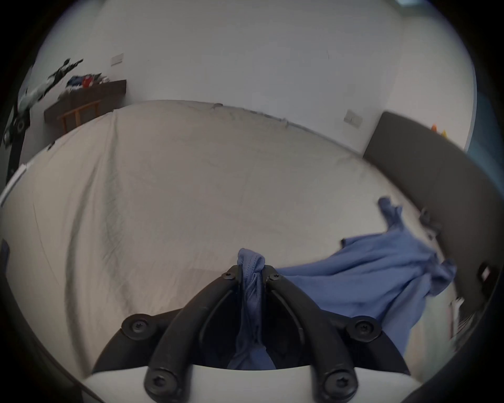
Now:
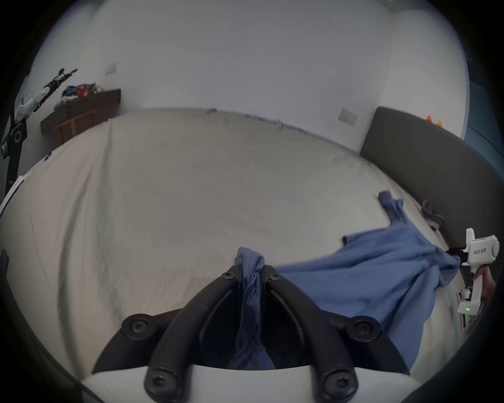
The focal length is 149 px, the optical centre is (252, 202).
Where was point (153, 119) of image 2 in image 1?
[159, 111]
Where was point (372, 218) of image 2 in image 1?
[370, 223]
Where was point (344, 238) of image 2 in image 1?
[343, 240]
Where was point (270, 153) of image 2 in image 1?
[276, 152]
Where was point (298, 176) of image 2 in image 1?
[302, 178]
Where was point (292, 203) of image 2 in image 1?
[296, 205]
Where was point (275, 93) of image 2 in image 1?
[282, 90]
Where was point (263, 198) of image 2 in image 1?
[269, 198]
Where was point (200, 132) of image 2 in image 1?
[207, 127]
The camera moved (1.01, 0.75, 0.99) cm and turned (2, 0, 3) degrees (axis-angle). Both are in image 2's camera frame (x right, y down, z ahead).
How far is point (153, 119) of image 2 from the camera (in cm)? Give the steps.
Match in image 1: (159, 111)
Lens distortion: too large to triangulate
Estimated depth ≈ 55.5 cm
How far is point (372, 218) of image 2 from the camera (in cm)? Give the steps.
Match in image 1: (370, 223)
Lens distortion: too large to triangulate
Estimated depth ≈ 25.7 cm
